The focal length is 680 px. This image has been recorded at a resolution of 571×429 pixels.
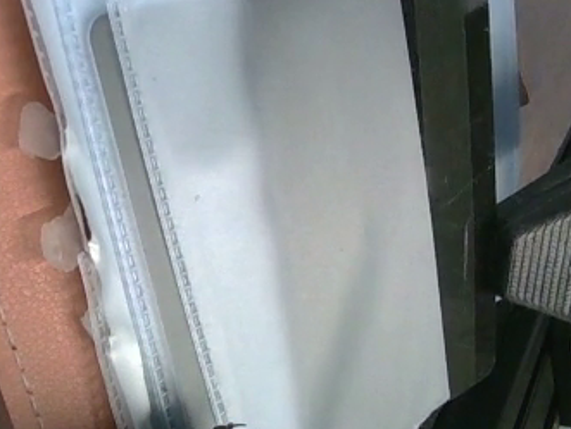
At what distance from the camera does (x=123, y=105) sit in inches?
3.09

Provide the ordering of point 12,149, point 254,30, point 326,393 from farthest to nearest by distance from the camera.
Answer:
point 326,393, point 254,30, point 12,149

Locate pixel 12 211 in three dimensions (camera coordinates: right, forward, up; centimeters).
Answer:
(-2.9, 7.0, 0.0)

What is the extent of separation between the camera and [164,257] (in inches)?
3.34

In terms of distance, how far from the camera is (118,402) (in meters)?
0.081

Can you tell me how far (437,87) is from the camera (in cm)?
12.9

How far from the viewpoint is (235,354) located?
3.79 inches

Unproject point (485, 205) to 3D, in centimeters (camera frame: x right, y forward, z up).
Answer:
(4.1, 14.5, 0.2)

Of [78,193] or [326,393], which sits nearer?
[78,193]

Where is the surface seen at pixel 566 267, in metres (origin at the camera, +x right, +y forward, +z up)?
(0.054, 0.139, -0.011)

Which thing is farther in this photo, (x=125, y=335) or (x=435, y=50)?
(x=435, y=50)

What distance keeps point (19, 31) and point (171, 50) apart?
19 millimetres

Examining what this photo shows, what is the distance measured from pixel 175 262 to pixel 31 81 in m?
0.029

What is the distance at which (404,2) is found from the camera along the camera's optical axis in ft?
0.391

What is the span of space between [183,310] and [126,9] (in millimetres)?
38

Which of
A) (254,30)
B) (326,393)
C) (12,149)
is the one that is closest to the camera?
(12,149)

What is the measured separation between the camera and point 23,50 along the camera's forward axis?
0.230 feet

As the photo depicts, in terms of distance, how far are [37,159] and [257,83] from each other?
0.117 feet

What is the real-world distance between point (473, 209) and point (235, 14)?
72 mm

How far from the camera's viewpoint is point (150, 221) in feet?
0.272

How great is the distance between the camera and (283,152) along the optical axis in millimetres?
101

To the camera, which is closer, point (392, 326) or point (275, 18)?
point (275, 18)
